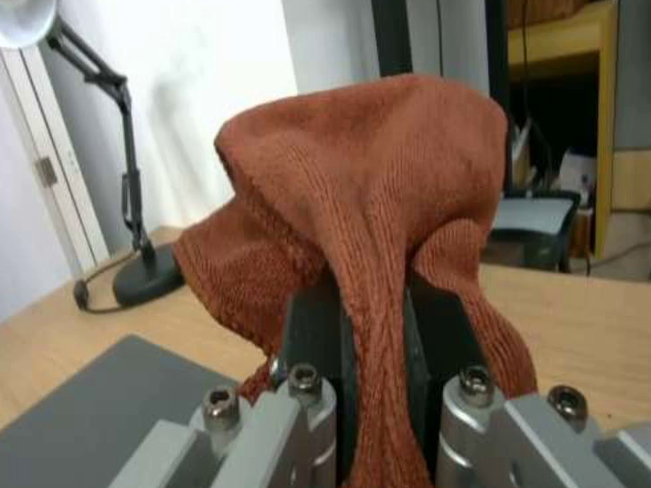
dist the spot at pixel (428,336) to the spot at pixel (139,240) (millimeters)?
Looks like 740 millimeters.
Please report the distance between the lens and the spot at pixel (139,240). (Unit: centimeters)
Close to 75.1 centimeters.
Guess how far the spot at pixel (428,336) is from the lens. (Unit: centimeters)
9.8 centimeters.
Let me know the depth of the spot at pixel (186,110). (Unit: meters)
About 0.860 meters from the camera.
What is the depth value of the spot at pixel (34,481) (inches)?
17.4 inches from the camera.
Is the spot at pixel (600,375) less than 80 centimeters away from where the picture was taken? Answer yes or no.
Yes
